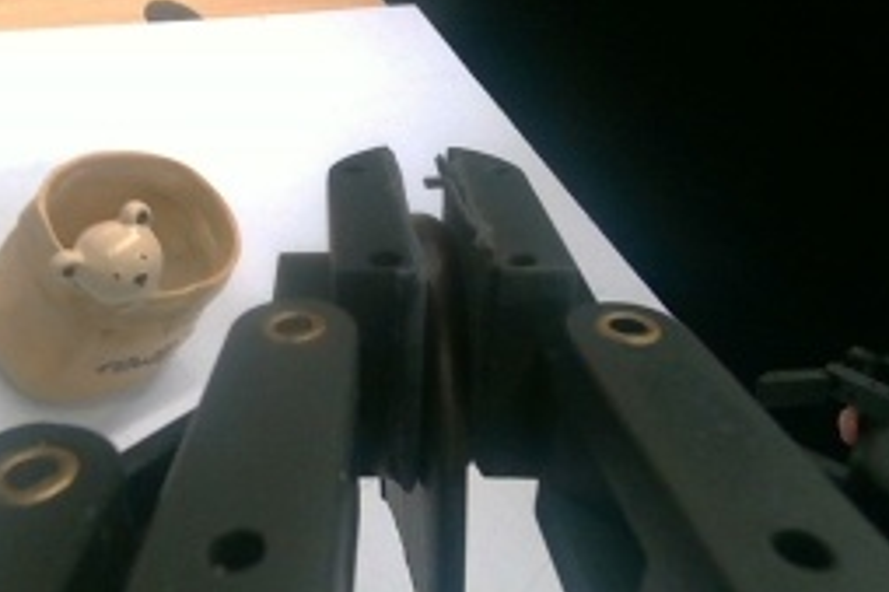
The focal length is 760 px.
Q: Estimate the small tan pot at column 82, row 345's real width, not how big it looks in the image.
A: Looks like 7cm.
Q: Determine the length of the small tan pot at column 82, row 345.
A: Somewhere around 11cm.
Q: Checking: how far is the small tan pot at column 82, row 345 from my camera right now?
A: Its depth is about 27cm.
